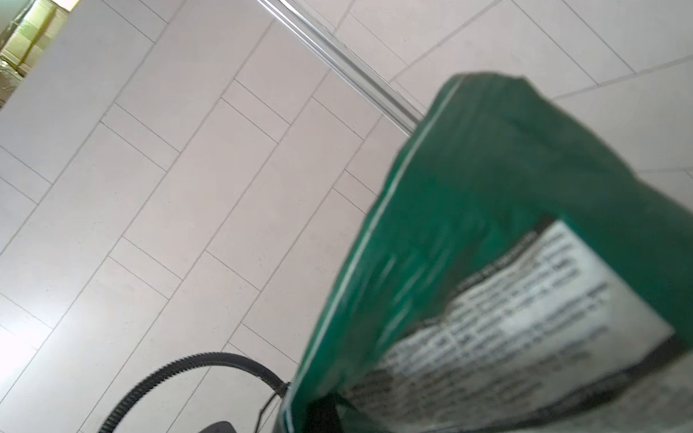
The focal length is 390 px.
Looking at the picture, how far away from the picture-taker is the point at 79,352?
0.607m

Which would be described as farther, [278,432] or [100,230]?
[100,230]

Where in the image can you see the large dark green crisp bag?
[581, 302]

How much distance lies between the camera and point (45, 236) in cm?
58.2

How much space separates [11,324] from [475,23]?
77.7 centimetres

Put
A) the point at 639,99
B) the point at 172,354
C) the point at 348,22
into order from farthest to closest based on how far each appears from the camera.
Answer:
the point at 172,354 > the point at 348,22 > the point at 639,99

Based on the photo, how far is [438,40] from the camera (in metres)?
0.484

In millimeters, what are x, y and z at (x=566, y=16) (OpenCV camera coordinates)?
(192, -165, 356)

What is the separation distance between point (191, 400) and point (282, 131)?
1.514 feet

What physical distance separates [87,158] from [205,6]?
1.010ft

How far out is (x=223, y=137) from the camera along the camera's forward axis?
64.6 centimetres

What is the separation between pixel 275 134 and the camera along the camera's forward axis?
2.191 feet

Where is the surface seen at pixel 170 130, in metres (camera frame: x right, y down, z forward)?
(-0.302, -0.135, 0.622)

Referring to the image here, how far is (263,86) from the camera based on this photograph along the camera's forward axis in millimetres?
656

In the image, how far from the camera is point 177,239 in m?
0.639

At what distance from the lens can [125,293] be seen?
2.042ft

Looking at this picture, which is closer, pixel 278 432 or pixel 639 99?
pixel 278 432

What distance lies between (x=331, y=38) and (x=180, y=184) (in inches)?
13.58
